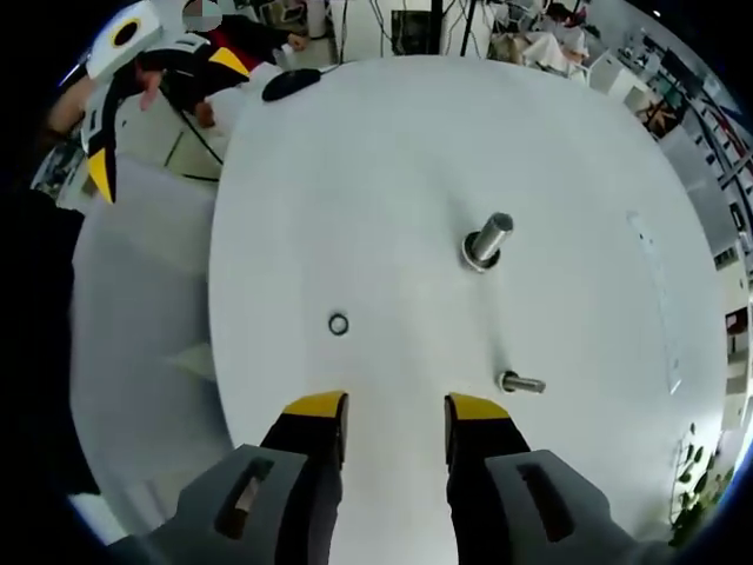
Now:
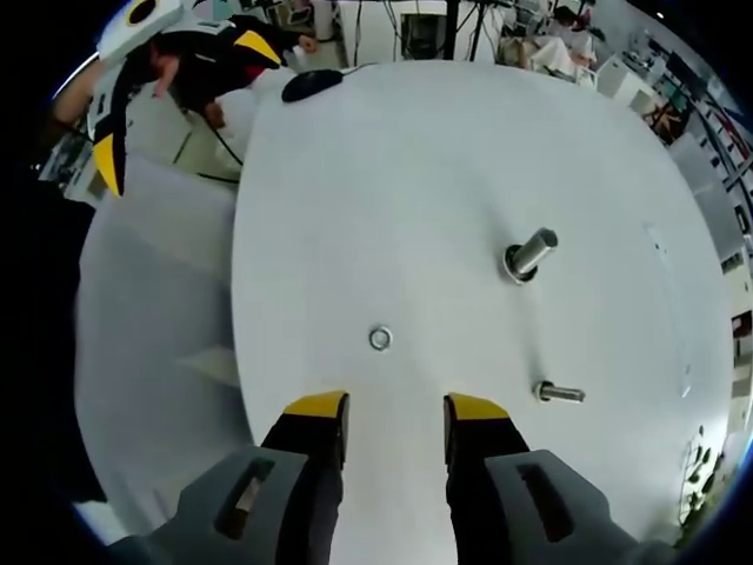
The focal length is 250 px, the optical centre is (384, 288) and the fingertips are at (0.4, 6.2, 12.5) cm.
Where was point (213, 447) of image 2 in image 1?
[195, 442]
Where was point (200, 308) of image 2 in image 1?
[183, 307]
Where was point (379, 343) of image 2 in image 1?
[338, 328]
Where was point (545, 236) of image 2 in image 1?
[498, 220]
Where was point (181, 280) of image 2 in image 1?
[165, 280]
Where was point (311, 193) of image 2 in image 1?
[283, 190]
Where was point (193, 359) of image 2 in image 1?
[178, 357]
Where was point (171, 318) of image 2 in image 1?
[157, 316]
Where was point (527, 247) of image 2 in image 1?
[484, 233]
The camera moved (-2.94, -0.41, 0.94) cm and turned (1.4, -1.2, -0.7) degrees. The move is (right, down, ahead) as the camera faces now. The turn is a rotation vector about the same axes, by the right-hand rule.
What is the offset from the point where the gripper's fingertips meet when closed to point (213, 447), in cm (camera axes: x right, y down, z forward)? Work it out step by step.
In image 1: (195, 442)
Lens distortion: too large to triangulate
Estimated depth ≈ 16.1 cm
Right of the camera ≈ -16.5 cm
Down from the camera ≈ 15.4 cm
From the fingertips = (right, down, depth) − fingertips = (-16.5, 15.4, 16.1) − (0.4, 6.2, 12.5) = (-16.9, 9.2, 3.6) cm
If I closed now, would that point be between the fingertips? no
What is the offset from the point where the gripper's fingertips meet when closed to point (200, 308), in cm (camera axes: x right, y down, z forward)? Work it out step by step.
In image 1: (183, 307)
Lens distortion: too large to triangulate
Estimated depth ≈ 20.0 cm
Right of the camera ≈ -18.4 cm
Down from the camera ≈ 2.1 cm
From the fingertips = (right, down, depth) − fingertips = (-18.4, 2.1, 20.0) − (0.4, 6.2, 12.5) = (-18.8, -4.1, 7.5) cm
If I closed now, would that point be between the fingertips? no
